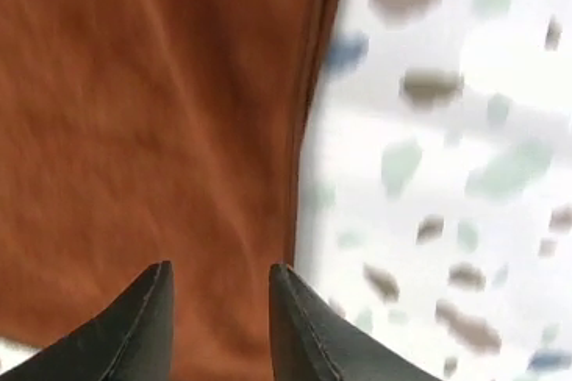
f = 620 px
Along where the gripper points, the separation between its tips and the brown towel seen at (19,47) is 10cm.
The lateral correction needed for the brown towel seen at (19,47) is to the left.
